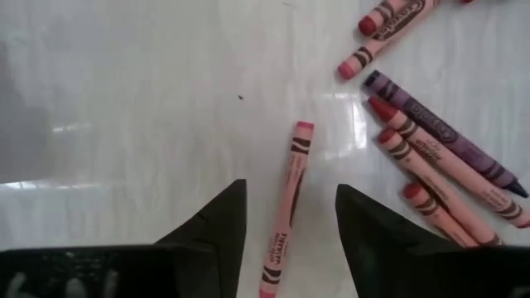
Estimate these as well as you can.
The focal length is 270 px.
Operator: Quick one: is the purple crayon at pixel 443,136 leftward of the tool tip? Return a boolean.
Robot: false
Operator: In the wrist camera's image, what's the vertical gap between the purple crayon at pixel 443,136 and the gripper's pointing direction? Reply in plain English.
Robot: 19 mm up relative to the gripper axis.
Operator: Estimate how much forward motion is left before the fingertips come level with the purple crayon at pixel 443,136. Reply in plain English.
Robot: I'd say 19 mm.
